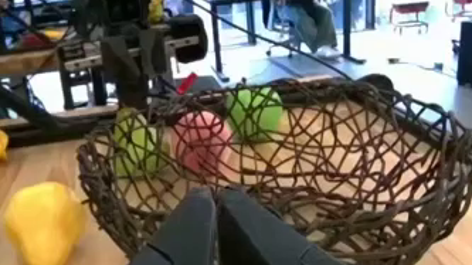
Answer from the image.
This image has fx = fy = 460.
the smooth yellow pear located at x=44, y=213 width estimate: 0.072 m
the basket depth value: 0.588 m
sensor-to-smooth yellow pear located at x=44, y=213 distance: 0.420 m
